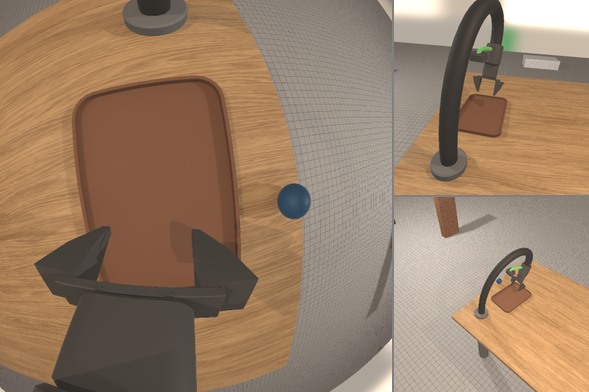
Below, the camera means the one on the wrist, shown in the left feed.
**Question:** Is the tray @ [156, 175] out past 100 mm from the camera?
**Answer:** yes

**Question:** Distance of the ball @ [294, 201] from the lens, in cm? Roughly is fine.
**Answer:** 19

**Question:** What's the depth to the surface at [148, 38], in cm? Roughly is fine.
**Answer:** 19

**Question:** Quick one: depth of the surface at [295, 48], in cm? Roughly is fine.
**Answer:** 82

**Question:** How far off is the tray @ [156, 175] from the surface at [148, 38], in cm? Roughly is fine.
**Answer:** 19

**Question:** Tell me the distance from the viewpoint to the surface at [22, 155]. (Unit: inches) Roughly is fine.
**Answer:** 7

